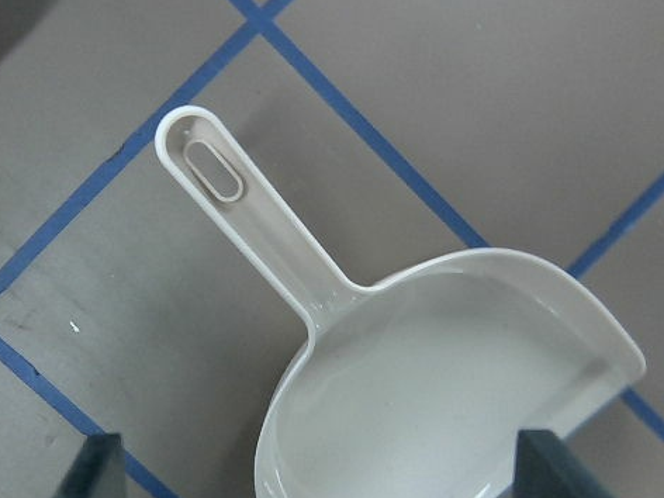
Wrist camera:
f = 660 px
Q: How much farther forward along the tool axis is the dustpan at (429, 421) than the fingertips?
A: About 21.9 cm
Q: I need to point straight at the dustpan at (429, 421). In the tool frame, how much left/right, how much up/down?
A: Right by 7.8 cm / down by 9.4 cm
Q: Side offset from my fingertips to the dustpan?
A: Right by 7.8 cm
